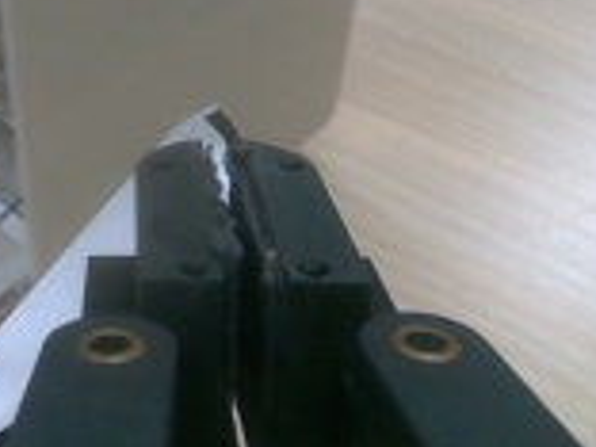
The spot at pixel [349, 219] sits 31cm from the camera.
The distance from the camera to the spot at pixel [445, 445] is 6cm.
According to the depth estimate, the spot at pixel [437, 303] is 28cm from the camera.
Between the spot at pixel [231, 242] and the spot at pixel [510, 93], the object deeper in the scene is the spot at pixel [510, 93].
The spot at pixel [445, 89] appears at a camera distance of 38cm.
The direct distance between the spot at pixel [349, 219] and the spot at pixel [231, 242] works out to 22cm.
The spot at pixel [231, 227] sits 9cm from the camera.
